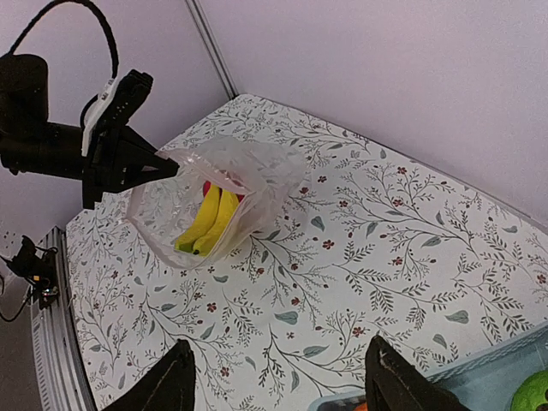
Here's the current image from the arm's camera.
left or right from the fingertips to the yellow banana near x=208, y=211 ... Left.
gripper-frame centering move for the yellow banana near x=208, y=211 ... Left 0.103 m and down 0.114 m.
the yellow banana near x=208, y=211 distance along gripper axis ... 0.336 m.
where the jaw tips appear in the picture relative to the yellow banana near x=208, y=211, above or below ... Below.
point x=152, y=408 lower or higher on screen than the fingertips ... Lower.
